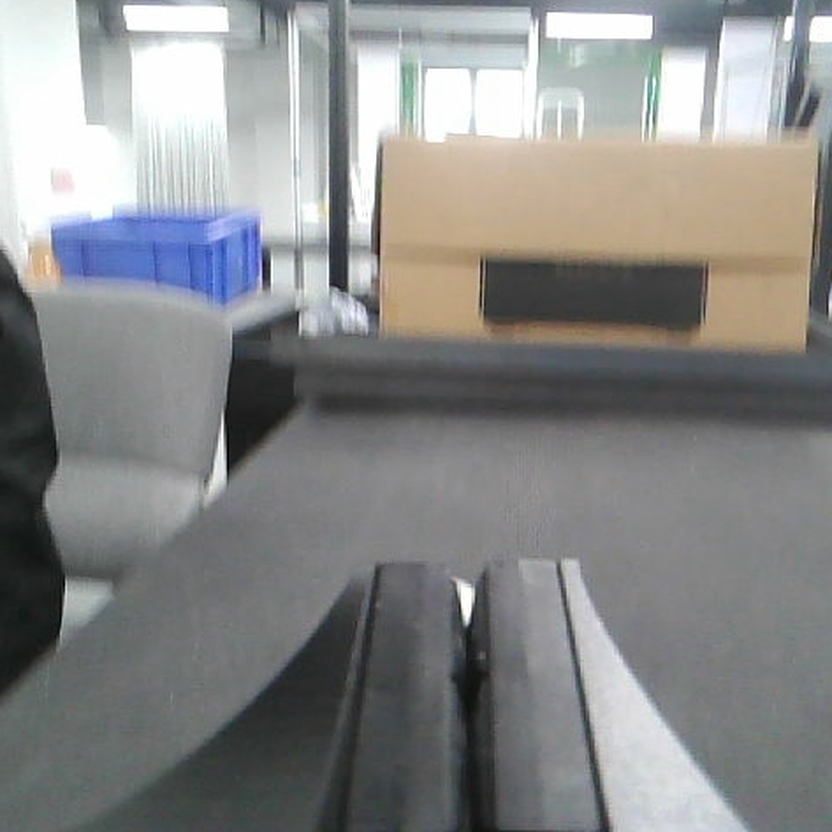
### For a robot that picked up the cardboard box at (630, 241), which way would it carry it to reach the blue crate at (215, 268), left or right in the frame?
Left

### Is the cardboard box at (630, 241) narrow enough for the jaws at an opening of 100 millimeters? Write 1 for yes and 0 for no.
0

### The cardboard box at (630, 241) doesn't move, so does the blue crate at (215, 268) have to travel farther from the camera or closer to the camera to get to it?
Closer

